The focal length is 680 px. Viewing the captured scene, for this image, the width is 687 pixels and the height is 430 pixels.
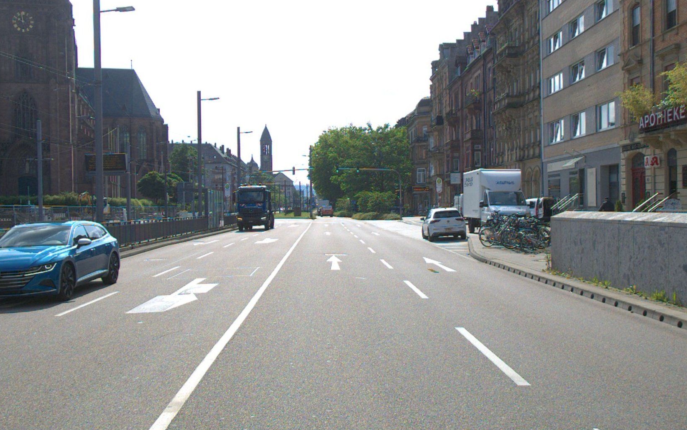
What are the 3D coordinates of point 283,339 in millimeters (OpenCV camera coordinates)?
(-733, 1451, 8294)

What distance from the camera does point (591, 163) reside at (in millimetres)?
41762

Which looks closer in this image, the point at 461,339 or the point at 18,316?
the point at 461,339

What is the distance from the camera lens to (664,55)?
32.2 meters

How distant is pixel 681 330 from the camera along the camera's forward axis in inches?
357

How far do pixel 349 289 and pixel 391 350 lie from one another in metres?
5.69

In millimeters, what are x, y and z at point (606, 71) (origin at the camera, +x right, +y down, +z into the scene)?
(15277, -7897, 39219)

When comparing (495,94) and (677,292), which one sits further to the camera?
(495,94)

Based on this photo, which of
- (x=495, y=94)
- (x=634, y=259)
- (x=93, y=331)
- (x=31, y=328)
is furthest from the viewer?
(x=495, y=94)

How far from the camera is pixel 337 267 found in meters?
18.5

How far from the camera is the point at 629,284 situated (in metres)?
12.1

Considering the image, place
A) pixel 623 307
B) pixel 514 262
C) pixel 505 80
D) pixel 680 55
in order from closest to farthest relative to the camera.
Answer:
pixel 623 307 < pixel 514 262 < pixel 680 55 < pixel 505 80

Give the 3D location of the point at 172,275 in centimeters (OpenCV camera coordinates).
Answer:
(-439, 148, 1727)

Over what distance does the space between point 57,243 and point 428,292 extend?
858cm

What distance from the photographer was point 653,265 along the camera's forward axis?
11.3 meters

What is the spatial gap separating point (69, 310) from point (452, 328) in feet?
21.6

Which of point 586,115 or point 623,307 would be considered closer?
point 623,307

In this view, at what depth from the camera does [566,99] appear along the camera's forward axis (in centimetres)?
4562

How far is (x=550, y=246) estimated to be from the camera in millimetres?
16307

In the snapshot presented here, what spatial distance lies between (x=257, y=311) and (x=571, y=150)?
1520 inches

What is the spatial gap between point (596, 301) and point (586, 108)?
3318 centimetres

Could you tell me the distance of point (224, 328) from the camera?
9185mm

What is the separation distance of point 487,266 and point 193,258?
10.5m
